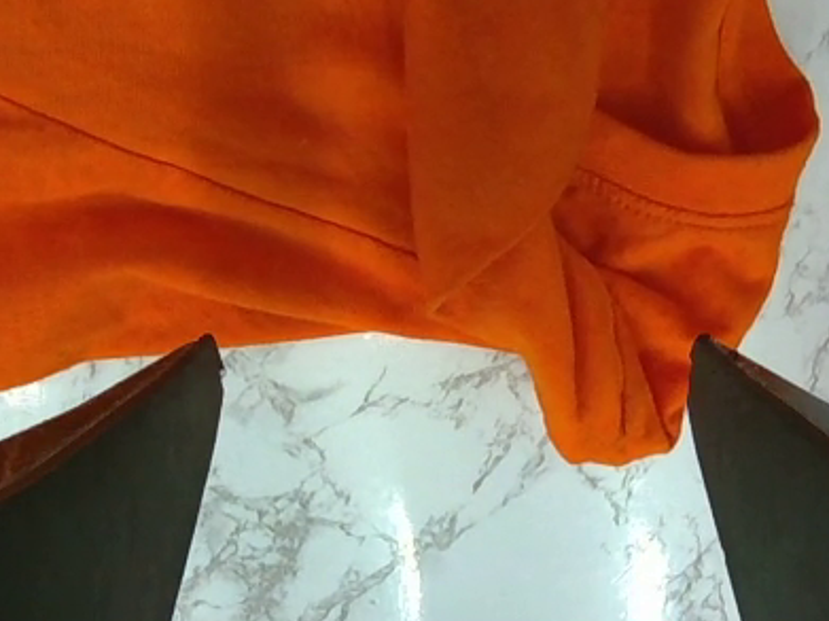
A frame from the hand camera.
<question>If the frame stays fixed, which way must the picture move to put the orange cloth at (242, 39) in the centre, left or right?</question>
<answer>right</answer>
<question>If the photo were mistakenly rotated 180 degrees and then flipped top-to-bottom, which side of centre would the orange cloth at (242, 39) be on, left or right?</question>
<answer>right</answer>
